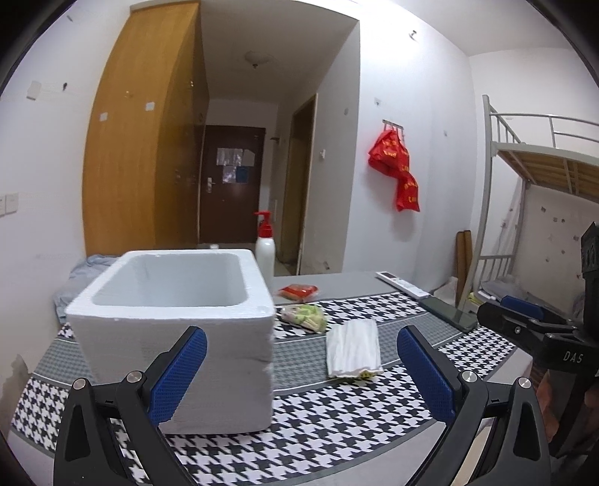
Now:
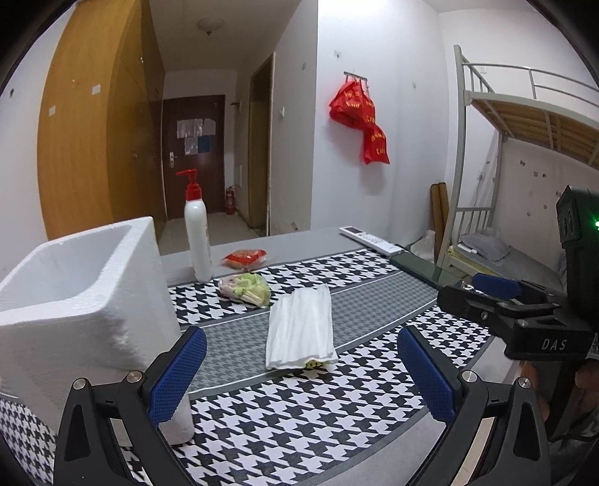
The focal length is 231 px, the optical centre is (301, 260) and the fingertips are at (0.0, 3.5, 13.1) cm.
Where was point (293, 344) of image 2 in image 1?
[350, 359]
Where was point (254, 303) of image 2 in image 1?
[312, 329]
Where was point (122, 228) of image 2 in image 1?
[228, 256]
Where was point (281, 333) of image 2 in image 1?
[339, 351]
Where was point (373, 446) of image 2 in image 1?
[407, 434]
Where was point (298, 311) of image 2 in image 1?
[352, 335]
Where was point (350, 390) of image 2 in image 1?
[389, 396]
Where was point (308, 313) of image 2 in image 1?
[360, 337]
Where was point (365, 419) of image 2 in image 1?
[401, 416]
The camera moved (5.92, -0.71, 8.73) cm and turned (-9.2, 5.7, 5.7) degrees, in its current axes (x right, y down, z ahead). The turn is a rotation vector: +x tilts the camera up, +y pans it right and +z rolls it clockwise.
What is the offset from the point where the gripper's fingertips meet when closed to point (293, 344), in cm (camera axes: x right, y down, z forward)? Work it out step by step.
Same point in image 1: (350, 359)
Lens distortion: too large to triangulate
Estimated depth ≈ 24.0 cm
Right of the camera ≈ -0.8 cm
Down from the camera ≈ 9.2 cm
From the fingertips = (right, down, depth) − fingertips = (-0.8, 9.2, 24.0) − (0.0, 3.5, 13.1) = (-0.8, 5.7, 10.9) cm
Between the fingers? no
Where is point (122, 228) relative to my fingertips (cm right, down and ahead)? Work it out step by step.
Same point in image 1: (228, 256)
Lens distortion: too large to triangulate
Estimated depth ≈ 18.8 cm
Right of the camera ≈ -18.8 cm
Down from the camera ≈ -3.3 cm
From the fingertips = (right, down, depth) − fingertips = (-18.8, -3.3, 18.8) − (0.0, 3.5, 13.1) = (-18.8, -6.8, 5.7) cm
Between the fingers? no
